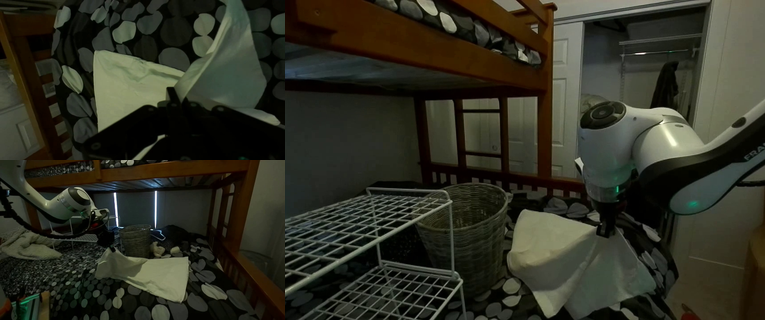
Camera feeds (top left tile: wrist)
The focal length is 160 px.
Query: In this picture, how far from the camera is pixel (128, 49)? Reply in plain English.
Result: From the viewpoint of this photo, pixel (128, 49) is 471 mm away.
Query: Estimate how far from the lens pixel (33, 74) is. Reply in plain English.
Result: As far as I can tell, pixel (33, 74) is 646 mm from the camera.
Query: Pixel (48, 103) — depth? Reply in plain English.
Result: From the lens, pixel (48, 103) is about 709 mm away.
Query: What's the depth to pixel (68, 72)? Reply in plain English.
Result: From where the picture was taken, pixel (68, 72) is about 608 mm away.
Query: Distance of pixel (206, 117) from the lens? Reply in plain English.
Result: The estimated depth of pixel (206, 117) from the camera is 104 mm.
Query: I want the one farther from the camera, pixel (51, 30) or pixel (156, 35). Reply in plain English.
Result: Of pixel (51, 30) and pixel (156, 35), the one with the larger depth is pixel (51, 30).
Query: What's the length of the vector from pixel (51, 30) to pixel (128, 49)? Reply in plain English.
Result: Between pixel (51, 30) and pixel (128, 49), the distance is 426 mm.
